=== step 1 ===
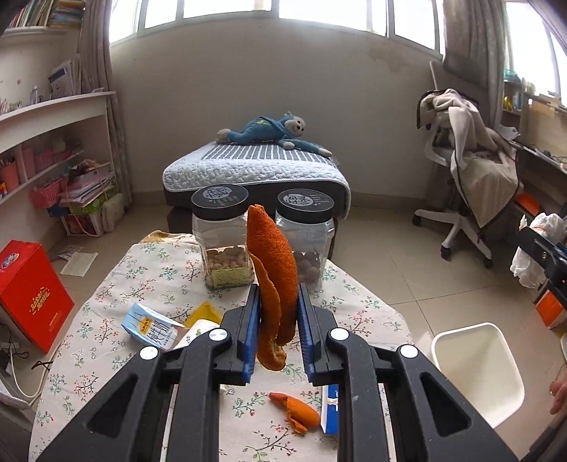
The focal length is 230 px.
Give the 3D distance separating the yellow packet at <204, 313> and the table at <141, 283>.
167 millimetres.
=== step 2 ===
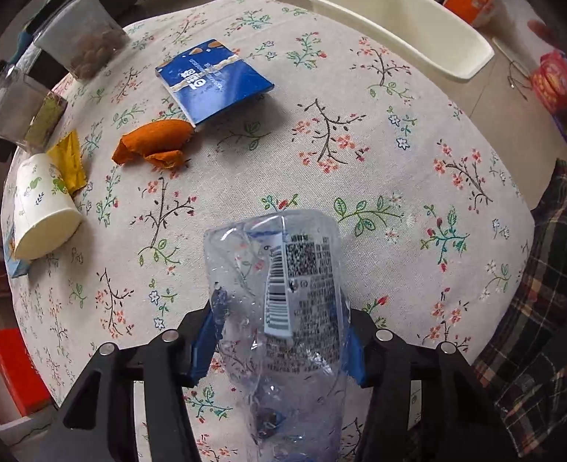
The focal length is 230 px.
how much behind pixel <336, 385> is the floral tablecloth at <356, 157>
41 millimetres.
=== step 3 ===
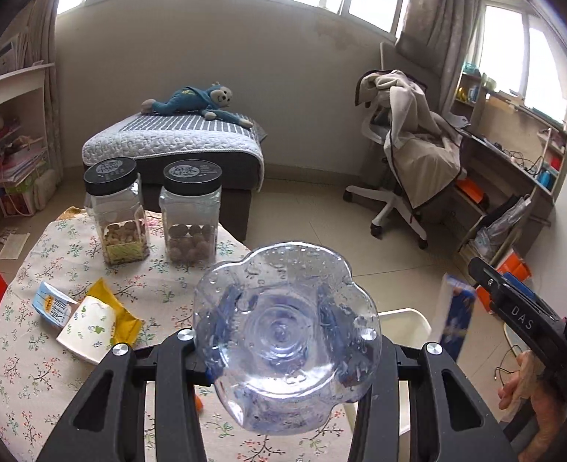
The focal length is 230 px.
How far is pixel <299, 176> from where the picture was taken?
1355 millimetres.
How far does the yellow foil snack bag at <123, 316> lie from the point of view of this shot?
241 millimetres.
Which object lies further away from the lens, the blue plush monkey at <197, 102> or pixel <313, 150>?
Pixel <313, 150>.
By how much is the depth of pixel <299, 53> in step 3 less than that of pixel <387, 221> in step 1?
305 millimetres.
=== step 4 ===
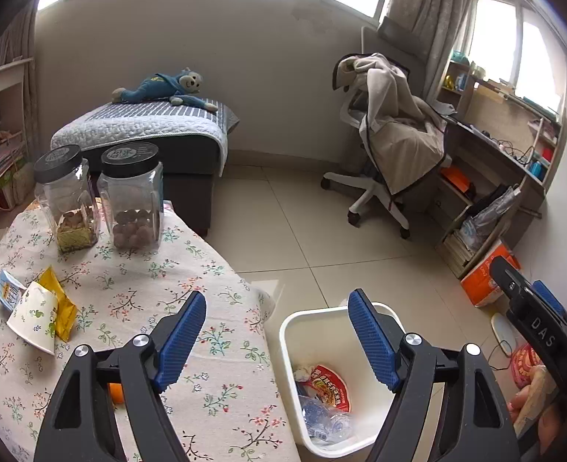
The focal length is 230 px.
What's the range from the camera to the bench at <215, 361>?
236 millimetres.
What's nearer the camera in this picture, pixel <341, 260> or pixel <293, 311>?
Pixel <293, 311>.
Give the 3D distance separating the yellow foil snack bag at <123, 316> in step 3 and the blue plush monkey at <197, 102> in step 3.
790 millimetres.
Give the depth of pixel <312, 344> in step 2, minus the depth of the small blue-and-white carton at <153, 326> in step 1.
-189 millimetres.
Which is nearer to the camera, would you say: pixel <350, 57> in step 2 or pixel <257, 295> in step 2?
Pixel <257, 295> in step 2.
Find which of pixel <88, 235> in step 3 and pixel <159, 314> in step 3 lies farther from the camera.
Pixel <88, 235> in step 3.
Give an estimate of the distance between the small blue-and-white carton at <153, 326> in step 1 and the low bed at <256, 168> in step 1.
480 millimetres.
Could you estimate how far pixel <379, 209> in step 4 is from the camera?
1270 millimetres.
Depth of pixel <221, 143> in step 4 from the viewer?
538 millimetres.
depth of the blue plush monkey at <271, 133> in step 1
858 millimetres.
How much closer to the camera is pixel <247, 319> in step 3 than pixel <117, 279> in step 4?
195 millimetres.
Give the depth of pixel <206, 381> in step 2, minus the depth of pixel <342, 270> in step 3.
26 millimetres.
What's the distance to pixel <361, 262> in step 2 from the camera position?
115 millimetres.
